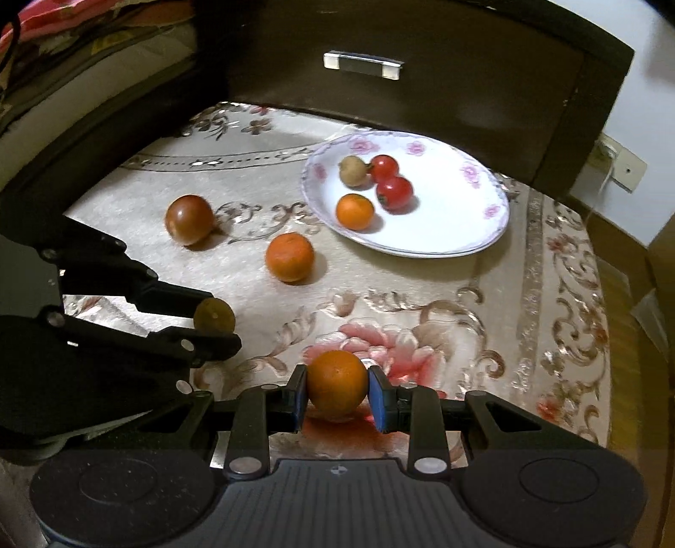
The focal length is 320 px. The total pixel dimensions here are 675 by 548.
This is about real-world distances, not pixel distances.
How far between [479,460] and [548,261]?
263 millimetres

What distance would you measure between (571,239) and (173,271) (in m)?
0.39

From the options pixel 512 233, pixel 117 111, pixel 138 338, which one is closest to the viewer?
pixel 138 338

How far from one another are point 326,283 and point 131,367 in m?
0.15

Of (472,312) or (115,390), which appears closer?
(115,390)

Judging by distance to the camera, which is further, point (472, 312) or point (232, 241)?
point (232, 241)

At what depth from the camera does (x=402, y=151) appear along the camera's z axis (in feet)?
1.03

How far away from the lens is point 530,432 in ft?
0.19

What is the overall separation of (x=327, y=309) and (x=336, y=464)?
0.16 m

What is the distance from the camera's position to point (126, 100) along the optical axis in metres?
0.31

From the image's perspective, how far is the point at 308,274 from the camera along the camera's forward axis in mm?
233

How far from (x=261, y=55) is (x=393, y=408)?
1.452 ft

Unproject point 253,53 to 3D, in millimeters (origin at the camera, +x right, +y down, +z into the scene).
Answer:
(-116, -307, 347)

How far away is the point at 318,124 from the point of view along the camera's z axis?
374 mm

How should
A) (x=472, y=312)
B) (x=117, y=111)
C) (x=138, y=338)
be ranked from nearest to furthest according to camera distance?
(x=138, y=338)
(x=472, y=312)
(x=117, y=111)

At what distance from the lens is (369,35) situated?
277mm

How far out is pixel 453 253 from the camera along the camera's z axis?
20.1cm

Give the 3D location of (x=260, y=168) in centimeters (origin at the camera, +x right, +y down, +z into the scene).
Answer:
(-8.2, -11.5, 32.0)

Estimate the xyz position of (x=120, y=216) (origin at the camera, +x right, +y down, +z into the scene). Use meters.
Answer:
(-0.226, -0.064, 0.269)

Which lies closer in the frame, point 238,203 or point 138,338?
point 138,338

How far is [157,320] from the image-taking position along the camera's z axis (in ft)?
0.66

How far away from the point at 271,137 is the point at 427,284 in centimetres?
26.7

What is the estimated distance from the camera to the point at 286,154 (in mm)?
337
